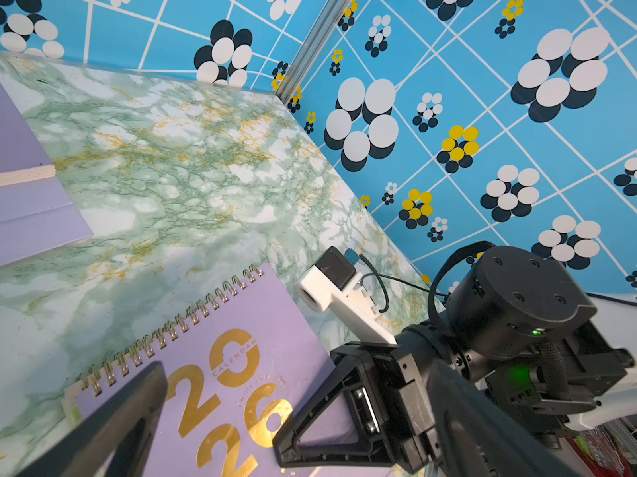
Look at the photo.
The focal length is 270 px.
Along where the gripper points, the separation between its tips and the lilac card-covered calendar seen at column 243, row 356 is 7.4 cm.
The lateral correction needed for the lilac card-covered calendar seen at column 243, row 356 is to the left.
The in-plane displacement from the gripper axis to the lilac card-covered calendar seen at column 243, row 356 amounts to 3.6 cm to the left and 8.5 cm down.
